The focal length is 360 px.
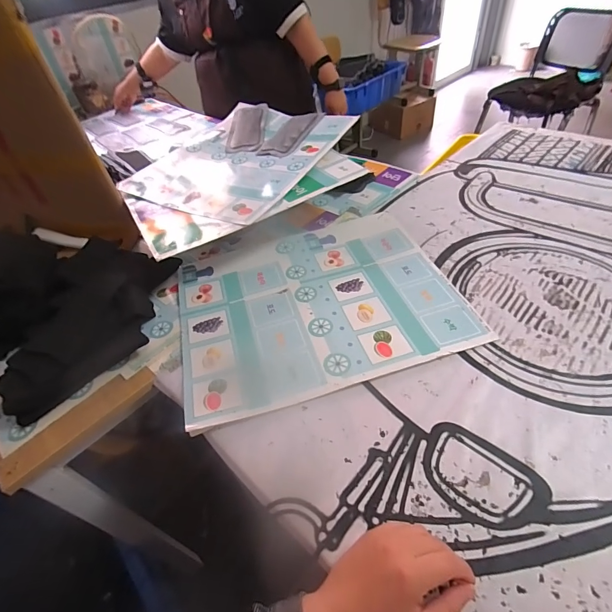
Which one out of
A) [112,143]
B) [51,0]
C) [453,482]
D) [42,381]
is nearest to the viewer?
[453,482]

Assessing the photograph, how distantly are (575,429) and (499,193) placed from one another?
1.930 ft

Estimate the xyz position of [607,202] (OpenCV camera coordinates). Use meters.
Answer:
(0.660, -0.228, 0.790)

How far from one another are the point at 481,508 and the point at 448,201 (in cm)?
65.3

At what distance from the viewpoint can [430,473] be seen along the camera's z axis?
426 mm

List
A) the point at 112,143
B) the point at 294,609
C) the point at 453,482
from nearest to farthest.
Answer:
1. the point at 294,609
2. the point at 453,482
3. the point at 112,143

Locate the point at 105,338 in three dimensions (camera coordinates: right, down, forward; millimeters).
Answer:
(-314, 51, 565)

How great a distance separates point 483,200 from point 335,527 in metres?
0.752

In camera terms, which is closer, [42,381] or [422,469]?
[422,469]

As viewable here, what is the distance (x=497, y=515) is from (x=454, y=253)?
1.511ft

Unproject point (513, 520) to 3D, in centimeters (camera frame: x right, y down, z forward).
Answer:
(22.1, 22.9, 38.4)

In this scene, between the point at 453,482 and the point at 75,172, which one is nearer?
the point at 453,482

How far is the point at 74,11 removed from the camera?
1505mm

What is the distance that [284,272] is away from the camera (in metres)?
0.699

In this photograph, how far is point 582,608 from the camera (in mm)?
332

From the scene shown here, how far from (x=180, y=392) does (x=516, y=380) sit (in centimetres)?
48.0

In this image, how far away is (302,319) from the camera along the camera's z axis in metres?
0.608

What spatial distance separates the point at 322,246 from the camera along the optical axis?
2.456 ft

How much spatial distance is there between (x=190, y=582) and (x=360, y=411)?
94.2 cm

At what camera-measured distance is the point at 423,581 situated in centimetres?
30.6

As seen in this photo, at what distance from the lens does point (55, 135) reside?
0.703 metres

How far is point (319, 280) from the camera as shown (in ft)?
2.223

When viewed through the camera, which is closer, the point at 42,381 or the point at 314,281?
the point at 42,381
